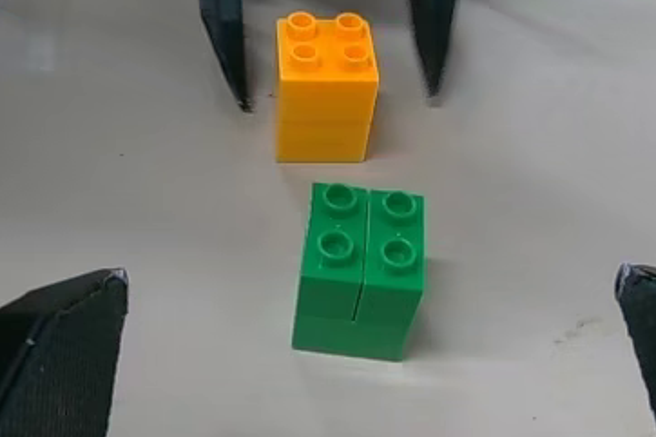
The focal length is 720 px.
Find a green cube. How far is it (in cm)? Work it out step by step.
Pixel: (337, 229)
Endpoints: (327, 318), (342, 185)
Size in the image = sqrt((342 - 327)**2 + (318 - 185)**2) = 134 px
Real size ~ 3.4 cm
Distance from the camera = focal length * real size / size in the image = 720 * 3.4 / 134 = 18.3 cm
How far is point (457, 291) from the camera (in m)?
0.212
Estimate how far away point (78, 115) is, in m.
0.244
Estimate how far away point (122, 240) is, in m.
0.212
